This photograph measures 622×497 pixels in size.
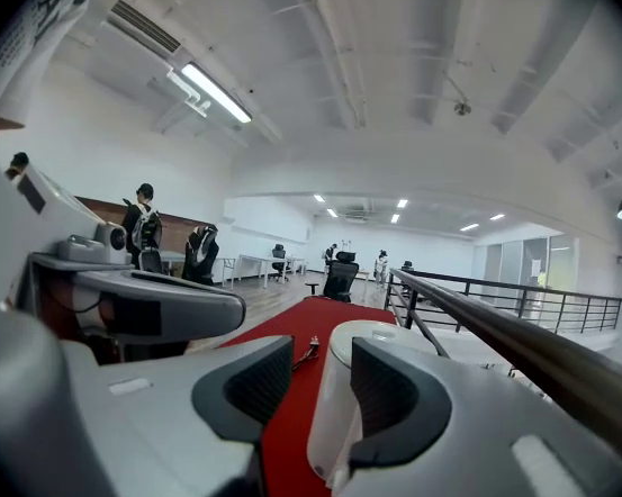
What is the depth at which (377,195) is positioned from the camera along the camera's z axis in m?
2.331

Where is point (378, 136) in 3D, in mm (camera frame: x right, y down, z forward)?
(1025, -1759, 2264)

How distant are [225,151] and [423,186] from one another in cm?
372.8

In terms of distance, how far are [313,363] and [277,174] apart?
10.006 ft

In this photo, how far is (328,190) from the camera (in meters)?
2.547

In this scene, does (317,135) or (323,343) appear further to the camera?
(317,135)

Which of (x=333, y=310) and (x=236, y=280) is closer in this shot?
(x=333, y=310)

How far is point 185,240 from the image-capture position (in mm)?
2777

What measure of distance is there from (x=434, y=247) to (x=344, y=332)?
5.817 meters

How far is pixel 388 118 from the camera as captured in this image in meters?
2.161

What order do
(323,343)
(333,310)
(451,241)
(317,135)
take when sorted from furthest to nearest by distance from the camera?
(451,241) → (317,135) → (333,310) → (323,343)

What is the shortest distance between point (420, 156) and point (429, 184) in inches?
17.95

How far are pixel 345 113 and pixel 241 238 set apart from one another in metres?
3.409

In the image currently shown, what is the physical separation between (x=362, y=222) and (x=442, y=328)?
150.30 inches

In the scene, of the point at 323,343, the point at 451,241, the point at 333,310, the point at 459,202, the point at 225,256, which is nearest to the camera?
the point at 323,343

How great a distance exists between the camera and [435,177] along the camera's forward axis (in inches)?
77.32

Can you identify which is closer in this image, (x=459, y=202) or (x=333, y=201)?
(x=459, y=202)

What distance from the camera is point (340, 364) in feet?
0.458

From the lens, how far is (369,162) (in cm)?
232.0

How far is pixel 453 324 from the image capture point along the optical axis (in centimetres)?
197.2

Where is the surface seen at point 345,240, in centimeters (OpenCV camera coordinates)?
(114.6, -28.2, 548.3)

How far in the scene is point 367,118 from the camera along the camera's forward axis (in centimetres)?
220.6

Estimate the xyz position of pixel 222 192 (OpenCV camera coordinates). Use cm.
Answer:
(-186.1, -117.1, 327.6)
